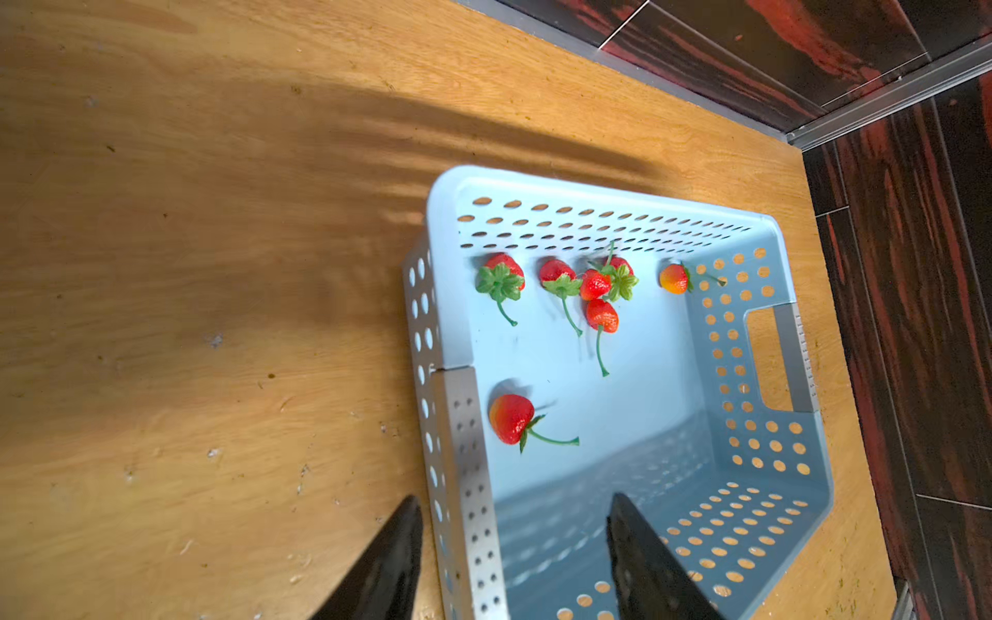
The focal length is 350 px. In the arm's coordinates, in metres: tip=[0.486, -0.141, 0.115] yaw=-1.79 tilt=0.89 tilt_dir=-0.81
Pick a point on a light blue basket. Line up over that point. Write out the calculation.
Light blue basket: at (462, 429)
Spot straight below the gripper: (471, 493)
Error right in the picture ≈ -0.004 m
Error up in the picture ≈ 0.019 m
Picture right, in the arm's axes = (cos(yaw), sin(yaw)) = (cos(-1.79), sin(-1.79)) = (-0.217, -0.976)
Picture up, in the arm's axes = (-sin(yaw), cos(yaw)) = (0.976, -0.217)
Move = error right × picture right + error up × picture up = -0.004 × (-0.217, -0.976) + 0.019 × (0.976, -0.217) = (0.019, 0.000) m
New position = tip + move = (0.486, -0.141) + (0.019, 0.000) = (0.505, -0.141) m
Distance to move = √(0.019² + 0.000²) = 0.019 m
Lined up already (within 0.02 m)? 0.019 < 0.02, so yes
